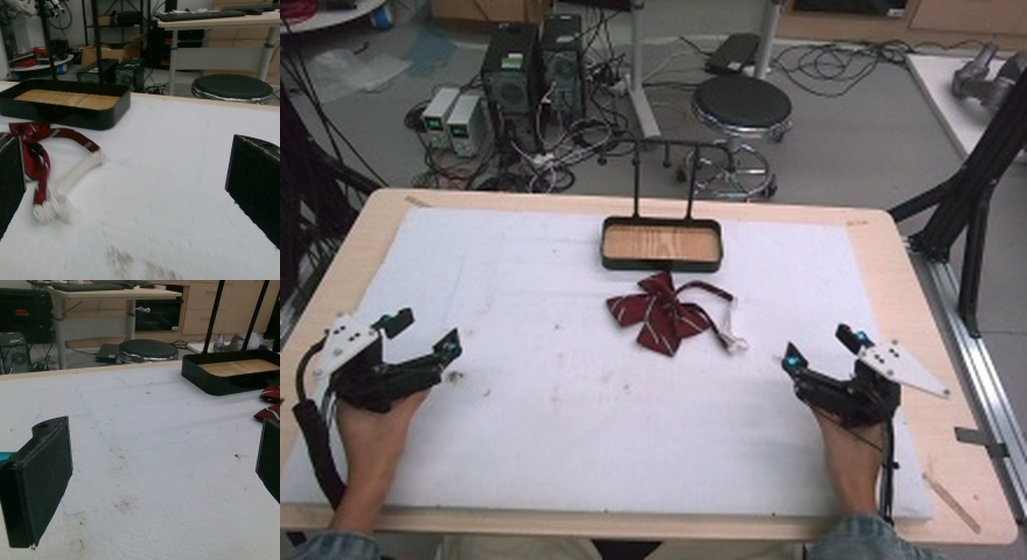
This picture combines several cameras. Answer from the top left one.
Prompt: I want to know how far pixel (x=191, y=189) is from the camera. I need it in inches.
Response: The depth is 9.3 inches.

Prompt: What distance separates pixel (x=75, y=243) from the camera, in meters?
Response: Its depth is about 0.180 meters.

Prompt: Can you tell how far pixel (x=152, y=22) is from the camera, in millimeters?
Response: About 2711 millimeters.

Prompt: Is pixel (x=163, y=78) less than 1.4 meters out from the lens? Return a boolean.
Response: false

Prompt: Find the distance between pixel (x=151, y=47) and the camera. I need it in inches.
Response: The camera is 110.1 inches from pixel (x=151, y=47).

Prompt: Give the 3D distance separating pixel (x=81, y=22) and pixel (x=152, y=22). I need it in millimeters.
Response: approx 967 millimeters

